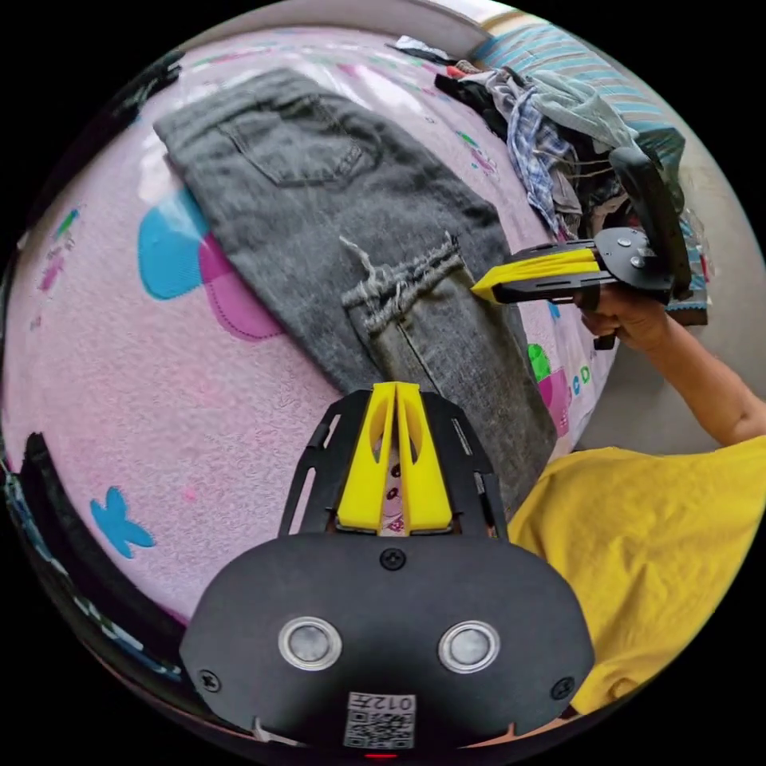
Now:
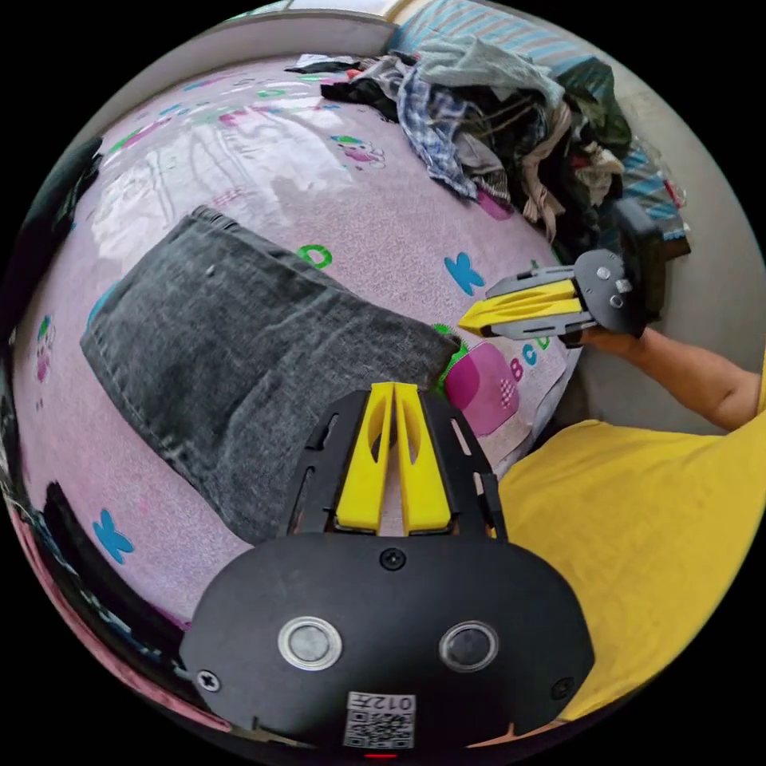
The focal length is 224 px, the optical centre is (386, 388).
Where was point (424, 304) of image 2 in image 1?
[528, 324]
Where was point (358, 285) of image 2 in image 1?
hidden
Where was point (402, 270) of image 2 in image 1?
hidden
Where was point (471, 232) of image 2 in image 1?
hidden
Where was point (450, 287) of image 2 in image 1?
[542, 314]
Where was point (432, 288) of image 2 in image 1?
[534, 312]
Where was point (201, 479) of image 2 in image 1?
hidden
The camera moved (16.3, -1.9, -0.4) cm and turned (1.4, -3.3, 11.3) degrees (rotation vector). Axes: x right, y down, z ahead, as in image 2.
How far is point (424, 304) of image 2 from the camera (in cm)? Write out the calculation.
Match in image 1: (528, 324)
Lens distortion: too large to triangulate
Depth by eye ≈ 29.3 cm
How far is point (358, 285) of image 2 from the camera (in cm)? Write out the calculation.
Match in image 1: hidden, so can't triangulate
Depth by eye ≈ 25.9 cm
